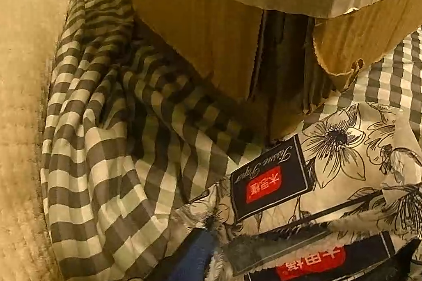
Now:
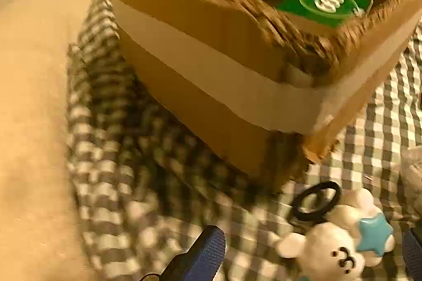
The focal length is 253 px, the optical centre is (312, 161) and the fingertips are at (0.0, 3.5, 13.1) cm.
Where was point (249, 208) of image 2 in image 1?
[235, 157]
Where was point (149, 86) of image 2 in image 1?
[142, 11]
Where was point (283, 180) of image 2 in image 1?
[285, 119]
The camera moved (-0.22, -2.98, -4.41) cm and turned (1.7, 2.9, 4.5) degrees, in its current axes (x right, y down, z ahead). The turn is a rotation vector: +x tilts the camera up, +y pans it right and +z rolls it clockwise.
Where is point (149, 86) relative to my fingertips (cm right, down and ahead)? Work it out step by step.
Match in image 1: (142, 11)
Lens distortion: too large to triangulate
Depth: about 16.3 cm
Right of the camera: about -12.9 cm
Down from the camera: about -5.9 cm
Offset = (right, down, depth) - fingertips = (-12.9, -5.9, 16.3) - (0.0, 3.5, 13.1) = (-12.9, -9.4, 3.2) cm
Is that point where the fingertips would close? no
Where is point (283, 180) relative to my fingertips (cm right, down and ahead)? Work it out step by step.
Match in image 1: (285, 119)
Lens distortion: small
With the camera's turn undone = (285, 119) rotated by (-1.7, -2.9, -4.5) degrees = (269, 129)
Disparity in y = 129 - 180 = -51 px
Pixels from centre = 129 - 161 = -32 px
Depth = (focal length * move down - pixels from centre * move ahead) / disparity = (253 * (-2.98) - (-32) * (-4.41)) / (-51) = (-753.94 - 141.12) / (-51) = -895.06 / (-51) = 17.6 cm
Right of the camera = (x - centre x) * depth / focal length = (283 - 312) * 17.6 / 253 = -2.0 cm
Down from the camera = (y - centre y) * depth / focal length = (180 - 161) * 17.6 / 253 = 1.3 cm
Offset = (right, down, depth) - fingertips = (-2.0, 1.3, 17.6) - (0.0, 3.5, 13.1) = (-2.0, -2.2, 4.5) cm
Is that point where the fingertips would close? no
